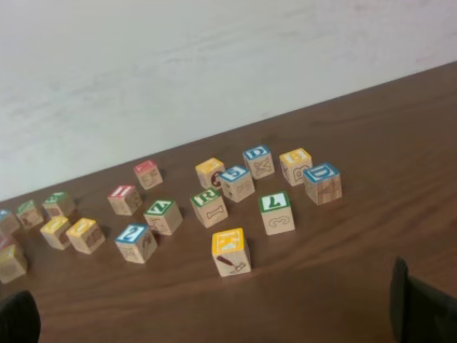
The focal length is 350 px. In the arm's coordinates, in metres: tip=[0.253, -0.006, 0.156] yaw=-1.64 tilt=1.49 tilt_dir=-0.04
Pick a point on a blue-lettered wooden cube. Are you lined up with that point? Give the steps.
Blue-lettered wooden cube: pixel (322, 175)
Going straight down, the gripper lands: below the image
Offset right in the image: about 0.091 m
Offset up in the image: about 0.266 m
Image right, in the arm's axes = (cos(yaw), sin(yaw)) = (cos(-1.64), sin(-1.64)) = (-0.069, -0.998)
Image up, in the arm's axes = (-sin(yaw), cos(yaw)) = (0.998, -0.069)
Move = offset right * image right + offset up * image up = 0.091 * (-0.069, -0.998) + 0.266 * (0.998, -0.069) = (0.259, -0.109) m
Goal = tip + move = (0.253, -0.006) + (0.259, -0.109) = (0.512, -0.115) m
Distance to move = sqrt(0.259^2 + (-0.109)^2) = 0.281 m
Lined up (within 0.02 m)? 0.281 >= 0.02, so no
